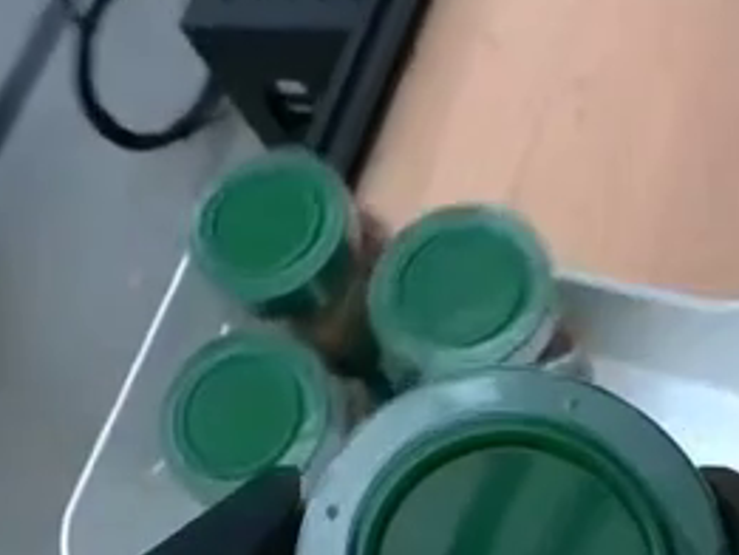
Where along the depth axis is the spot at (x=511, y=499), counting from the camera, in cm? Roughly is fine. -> about 9 centimeters
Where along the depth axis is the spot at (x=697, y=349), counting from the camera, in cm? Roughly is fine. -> about 28 centimeters
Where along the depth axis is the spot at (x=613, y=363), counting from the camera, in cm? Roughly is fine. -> about 30 centimeters
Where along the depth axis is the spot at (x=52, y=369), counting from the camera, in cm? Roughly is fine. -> about 142 centimeters
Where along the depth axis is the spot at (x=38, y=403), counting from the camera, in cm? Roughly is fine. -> about 140 centimeters
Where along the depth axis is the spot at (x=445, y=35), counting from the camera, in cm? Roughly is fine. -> about 39 centimeters
